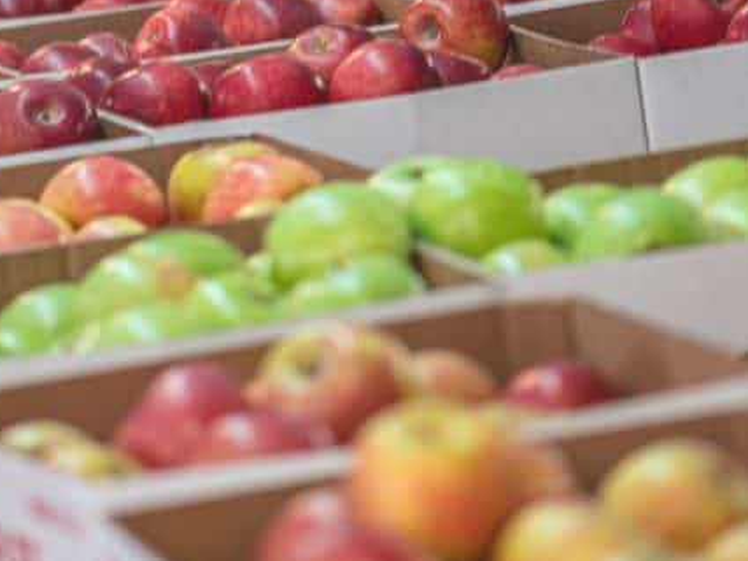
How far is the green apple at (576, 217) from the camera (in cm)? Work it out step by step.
Edge pixels: (613, 184), (558, 244)
True size ≈ 6.5 cm
Size in pixels = sqrt((613 - 558)^2 + (244 - 184)^2) = 81 px
Focal length ≈ 3040 px
Depth = focal length * true size / size in pixels = 3040 * 6.5 / 81 = 244.0 cm
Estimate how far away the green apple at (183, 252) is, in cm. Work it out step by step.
Edge pixels: (141, 238), (238, 266)
True size ≈ 7.9 cm
Size in pixels = sqrt((238 - 141)^2 + (266 - 238)^2) = 101 px
Depth = focal length * true size / size in pixels = 3040 * 7.9 / 101 = 237.8 cm
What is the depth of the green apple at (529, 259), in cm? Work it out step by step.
Edge pixels: (482, 264), (561, 249)
True size ≈ 6.1 cm
Size in pixels = sqrt((561 - 482)^2 + (264 - 249)^2) = 80 px
Depth = focal length * true size / size in pixels = 3040 * 6.1 / 80 = 231.8 cm
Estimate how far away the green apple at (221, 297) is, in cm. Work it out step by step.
Edge pixels: (187, 311), (269, 294)
True size ≈ 6.0 cm
Size in pixels = sqrt((269 - 187)^2 + (311 - 294)^2) = 84 px
Depth = focal length * true size / size in pixels = 3040 * 6.0 / 84 = 217.1 cm
